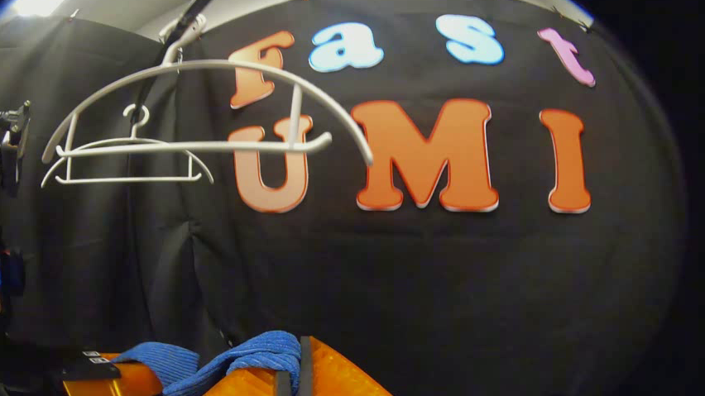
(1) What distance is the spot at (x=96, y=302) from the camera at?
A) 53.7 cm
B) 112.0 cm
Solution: A)
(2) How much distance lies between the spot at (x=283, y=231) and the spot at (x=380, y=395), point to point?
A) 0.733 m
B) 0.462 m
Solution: A)
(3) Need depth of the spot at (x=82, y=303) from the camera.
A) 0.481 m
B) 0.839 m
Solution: A)
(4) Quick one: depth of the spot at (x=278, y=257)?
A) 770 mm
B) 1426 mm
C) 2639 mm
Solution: A)
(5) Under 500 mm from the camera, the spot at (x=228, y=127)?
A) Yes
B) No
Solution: B)
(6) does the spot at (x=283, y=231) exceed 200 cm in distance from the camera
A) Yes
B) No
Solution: B)
